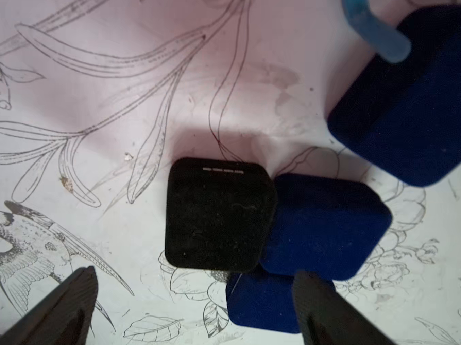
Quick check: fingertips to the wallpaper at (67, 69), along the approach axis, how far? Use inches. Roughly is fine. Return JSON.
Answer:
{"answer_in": 2}
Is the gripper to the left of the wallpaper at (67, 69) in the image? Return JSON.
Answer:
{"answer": false}
